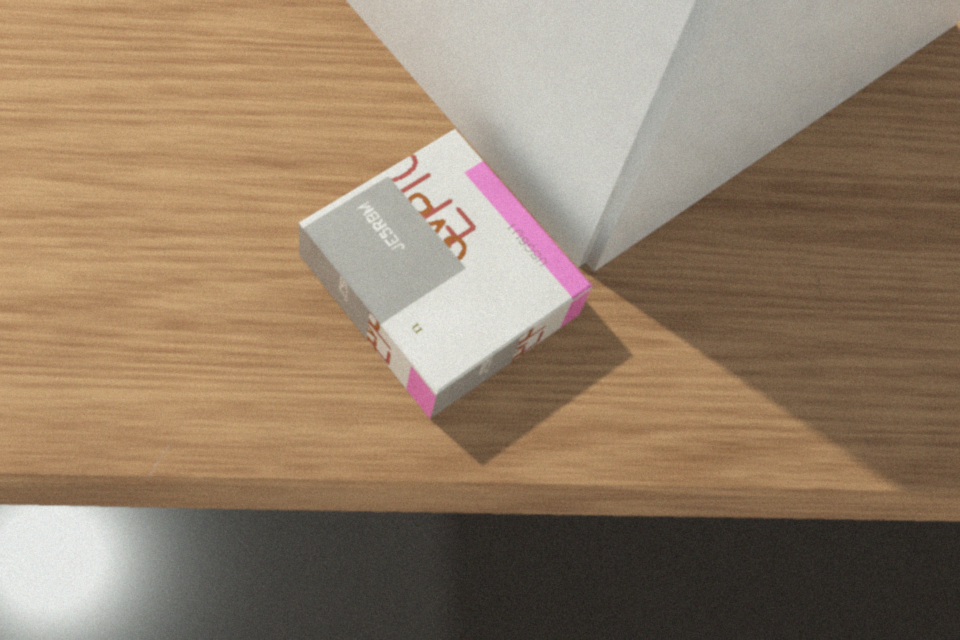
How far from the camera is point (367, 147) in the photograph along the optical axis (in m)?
0.447

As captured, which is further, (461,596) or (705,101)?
(461,596)

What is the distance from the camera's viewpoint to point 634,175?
38.2 cm

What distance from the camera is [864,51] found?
443 mm

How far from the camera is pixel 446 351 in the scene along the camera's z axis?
39.2 centimetres

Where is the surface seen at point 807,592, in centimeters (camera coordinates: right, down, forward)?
(31.9, 26.5, 122.0)

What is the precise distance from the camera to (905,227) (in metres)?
0.463

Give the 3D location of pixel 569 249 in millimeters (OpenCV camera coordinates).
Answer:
(31, -25, 436)

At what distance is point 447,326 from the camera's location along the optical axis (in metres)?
0.396

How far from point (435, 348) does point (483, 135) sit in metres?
0.090

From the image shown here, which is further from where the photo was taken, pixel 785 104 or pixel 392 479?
pixel 785 104

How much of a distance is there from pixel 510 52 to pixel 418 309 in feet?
0.282

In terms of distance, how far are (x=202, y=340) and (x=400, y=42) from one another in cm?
13.2

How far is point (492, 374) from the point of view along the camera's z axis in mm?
415

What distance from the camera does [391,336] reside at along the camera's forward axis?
39.2 centimetres

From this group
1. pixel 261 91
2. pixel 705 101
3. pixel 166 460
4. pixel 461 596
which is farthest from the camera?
pixel 461 596

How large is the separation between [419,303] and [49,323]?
120 millimetres
